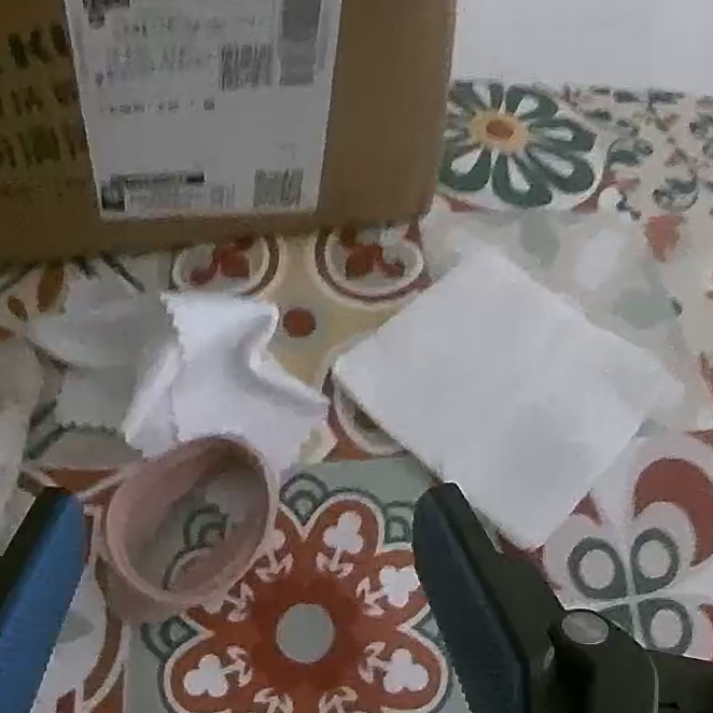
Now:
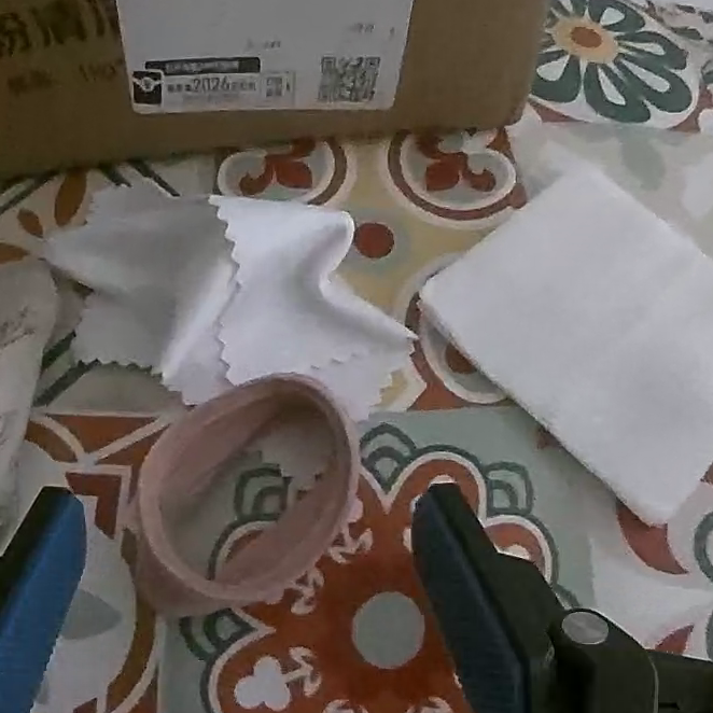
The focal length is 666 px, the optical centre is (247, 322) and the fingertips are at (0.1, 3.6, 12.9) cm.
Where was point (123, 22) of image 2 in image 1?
[91, 146]
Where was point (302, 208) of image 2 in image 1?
[237, 300]
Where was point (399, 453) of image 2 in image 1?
[314, 495]
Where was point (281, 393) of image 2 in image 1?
[219, 449]
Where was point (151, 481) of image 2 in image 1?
[117, 518]
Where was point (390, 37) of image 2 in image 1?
[310, 153]
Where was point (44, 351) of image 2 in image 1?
[31, 417]
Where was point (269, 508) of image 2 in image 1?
[211, 539]
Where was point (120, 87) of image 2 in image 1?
[89, 197]
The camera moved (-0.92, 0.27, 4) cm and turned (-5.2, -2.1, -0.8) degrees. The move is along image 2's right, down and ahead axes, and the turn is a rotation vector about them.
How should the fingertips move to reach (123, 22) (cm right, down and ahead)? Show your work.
Match in image 1: (91, 146)
Lens distortion: too large to triangulate
Depth ≈ 15.5 cm
Right of the camera ≈ -3.2 cm
Down from the camera ≈ -7.6 cm
From the fingertips = (right, down, depth) − fingertips = (-3.2, -7.6, 15.5) − (0.1, 3.6, 12.9) = (-3.3, -11.2, 2.6) cm
Between the fingers? no
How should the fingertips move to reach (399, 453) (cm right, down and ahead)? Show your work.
Match in image 1: (314, 495)
Lens distortion: small
With the camera's turn undone = (314, 495) rotated by (5.2, 2.1, 0.8) degrees = (335, 433)
Parallax in x = 335 − 399 = -64 px
Pixels from centre = 335 − 247 = 88 px
Depth = (focal length × move right − pixels from centre × move ahead) / parallax = (666 × (-0.92) − 88 × 4) / (-64) = (-612.72 − 352) / (-64) = -964.72 / (-64) = 15.1 cm
Right of the camera = (x − centre x) × depth / focal length = (399 − 247) × 15.1 / 666 = 3.4 cm
Down from the camera = (y − centre y) × depth / focal length = (453 − 322) × 15.1 / 666 = 3.0 cm
From the fingertips = (right, down, depth) − fingertips = (3.4, 3.0, 15.1) − (0.1, 3.6, 12.9) = (3.3, -0.6, 2.2) cm
Between the fingers? no
